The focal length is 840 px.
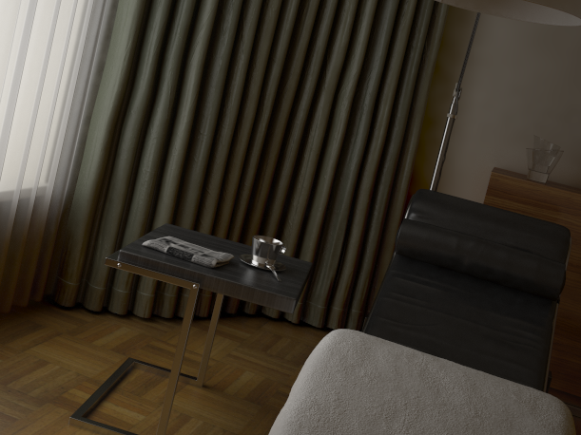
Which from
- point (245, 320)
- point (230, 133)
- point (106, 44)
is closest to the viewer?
point (106, 44)

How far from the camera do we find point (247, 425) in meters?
2.74

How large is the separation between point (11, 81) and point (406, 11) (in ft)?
6.03

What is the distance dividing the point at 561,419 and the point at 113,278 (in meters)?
1.94

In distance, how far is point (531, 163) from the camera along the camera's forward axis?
12.1 feet

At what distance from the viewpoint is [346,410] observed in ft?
6.19

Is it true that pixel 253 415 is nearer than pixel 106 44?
Yes

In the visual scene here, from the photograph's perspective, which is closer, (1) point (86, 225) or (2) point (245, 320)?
(1) point (86, 225)

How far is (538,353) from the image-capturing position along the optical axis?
9.04 feet

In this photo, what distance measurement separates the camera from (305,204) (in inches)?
148

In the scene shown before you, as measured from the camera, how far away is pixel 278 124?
11.8 ft

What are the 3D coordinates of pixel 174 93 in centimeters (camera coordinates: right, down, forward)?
(-46, -49, 325)

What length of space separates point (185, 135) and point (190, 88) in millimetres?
186

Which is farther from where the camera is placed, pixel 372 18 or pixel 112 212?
pixel 372 18

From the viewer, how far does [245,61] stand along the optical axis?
3.37m

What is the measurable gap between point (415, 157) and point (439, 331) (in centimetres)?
128

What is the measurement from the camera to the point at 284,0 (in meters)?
3.44

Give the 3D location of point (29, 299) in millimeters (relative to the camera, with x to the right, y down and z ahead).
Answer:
(-1033, 325, 3339)

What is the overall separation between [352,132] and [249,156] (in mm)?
518

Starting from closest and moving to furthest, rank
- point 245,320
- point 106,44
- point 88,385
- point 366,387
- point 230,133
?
point 366,387 → point 88,385 → point 106,44 → point 230,133 → point 245,320

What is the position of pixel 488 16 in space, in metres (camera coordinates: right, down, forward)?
(0.94, -0.96, 3.97)

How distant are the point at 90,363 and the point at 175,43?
48.4 inches

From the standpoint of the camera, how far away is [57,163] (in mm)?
3042
